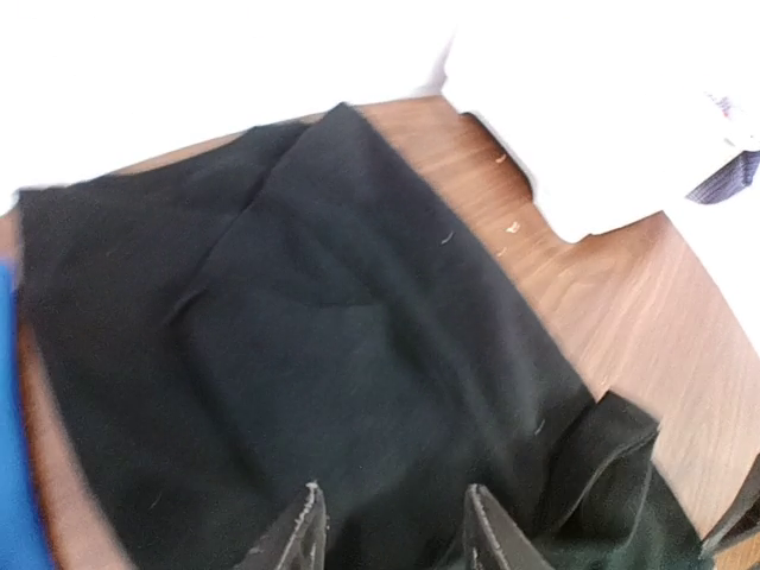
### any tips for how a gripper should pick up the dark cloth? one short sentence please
pinch a raised fold or a corner and lift slowly so it doesn't slip.

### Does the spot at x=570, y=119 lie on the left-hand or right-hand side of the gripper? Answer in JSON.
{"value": "right"}

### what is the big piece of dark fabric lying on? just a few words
a brown wood-grain surface

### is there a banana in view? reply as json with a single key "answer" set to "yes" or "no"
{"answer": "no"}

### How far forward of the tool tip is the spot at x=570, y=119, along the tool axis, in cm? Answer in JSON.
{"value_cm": 23.3}

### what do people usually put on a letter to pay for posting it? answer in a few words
a postage stamp

